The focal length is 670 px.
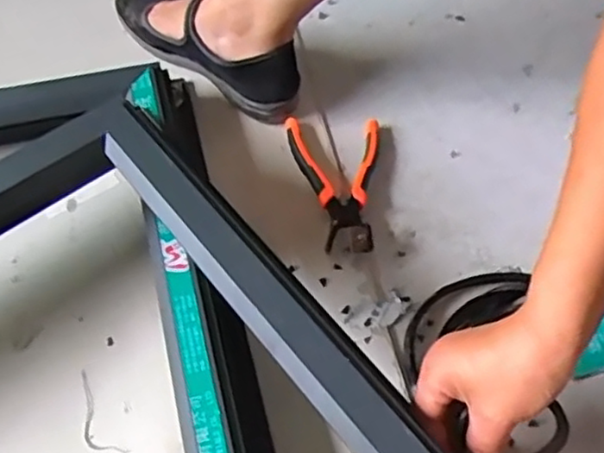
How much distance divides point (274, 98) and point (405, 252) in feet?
0.67

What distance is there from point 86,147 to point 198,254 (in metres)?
0.14

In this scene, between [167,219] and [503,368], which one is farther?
[167,219]

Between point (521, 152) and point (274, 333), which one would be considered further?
point (521, 152)

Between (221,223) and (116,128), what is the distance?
128mm

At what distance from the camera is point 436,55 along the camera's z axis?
0.81 metres

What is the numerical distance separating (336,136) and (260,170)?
8.9 centimetres

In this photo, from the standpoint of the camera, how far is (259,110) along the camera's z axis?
709 millimetres

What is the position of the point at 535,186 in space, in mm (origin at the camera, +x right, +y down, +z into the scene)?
(236, -40, 699)

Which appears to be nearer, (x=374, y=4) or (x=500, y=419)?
(x=500, y=419)

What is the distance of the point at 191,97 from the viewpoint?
2.430 ft

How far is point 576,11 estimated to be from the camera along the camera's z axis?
841 millimetres

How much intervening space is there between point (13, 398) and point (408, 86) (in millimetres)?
528

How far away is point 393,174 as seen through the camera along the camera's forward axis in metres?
0.69

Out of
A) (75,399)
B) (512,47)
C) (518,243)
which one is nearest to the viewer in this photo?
(75,399)

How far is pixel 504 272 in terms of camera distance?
2.110ft

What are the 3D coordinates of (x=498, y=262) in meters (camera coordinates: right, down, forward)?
(0.187, 0.035, 0.656)

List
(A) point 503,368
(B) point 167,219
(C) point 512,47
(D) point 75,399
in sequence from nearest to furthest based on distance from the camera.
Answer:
(A) point 503,368, (B) point 167,219, (D) point 75,399, (C) point 512,47

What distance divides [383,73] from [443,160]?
0.453ft

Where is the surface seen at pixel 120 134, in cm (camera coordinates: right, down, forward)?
(-14.8, -7.5, 53.8)

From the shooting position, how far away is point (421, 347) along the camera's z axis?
0.60 meters

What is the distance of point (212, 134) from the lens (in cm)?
71.1

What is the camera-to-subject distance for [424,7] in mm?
831
